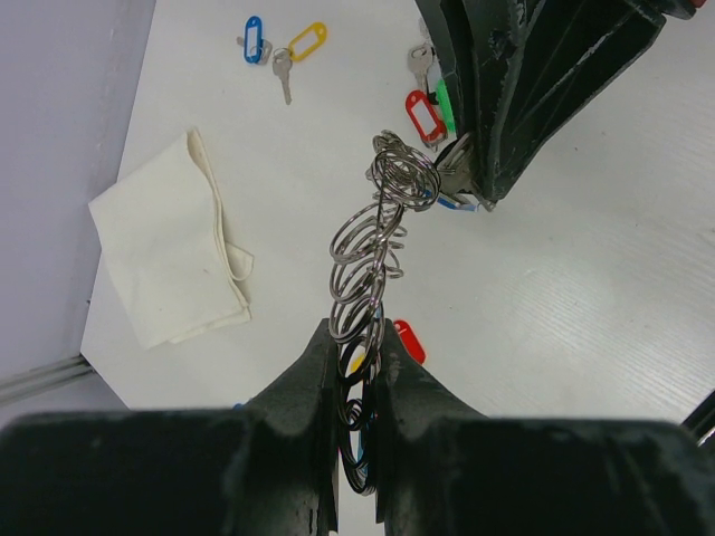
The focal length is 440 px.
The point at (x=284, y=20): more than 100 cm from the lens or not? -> no
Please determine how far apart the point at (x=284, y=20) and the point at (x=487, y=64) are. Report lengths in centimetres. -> 39.4 cm
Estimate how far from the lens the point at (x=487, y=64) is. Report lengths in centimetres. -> 12.7 cm
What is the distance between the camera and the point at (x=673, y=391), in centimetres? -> 32.0 cm
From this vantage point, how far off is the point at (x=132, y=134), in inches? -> 23.5 in
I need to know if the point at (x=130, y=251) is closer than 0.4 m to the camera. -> no
